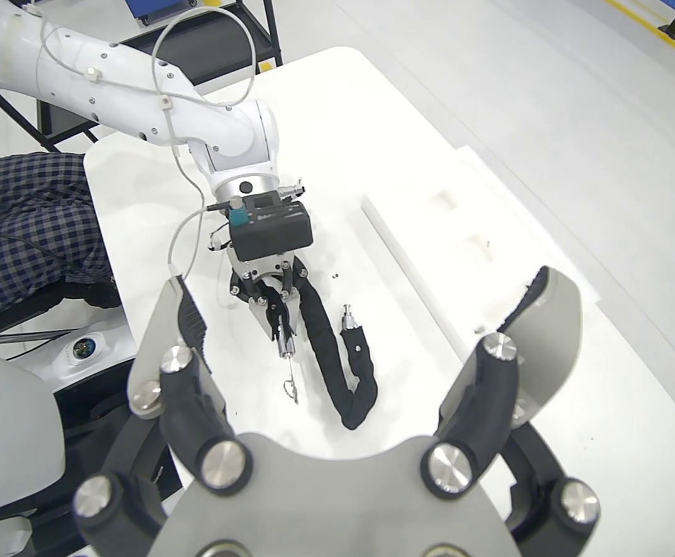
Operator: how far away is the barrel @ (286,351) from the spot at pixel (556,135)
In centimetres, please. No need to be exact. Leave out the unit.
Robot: 153
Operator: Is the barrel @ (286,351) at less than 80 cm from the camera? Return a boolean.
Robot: true
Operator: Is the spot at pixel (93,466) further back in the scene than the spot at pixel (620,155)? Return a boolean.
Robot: false
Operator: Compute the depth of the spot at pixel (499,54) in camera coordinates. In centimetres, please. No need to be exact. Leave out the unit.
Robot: 140
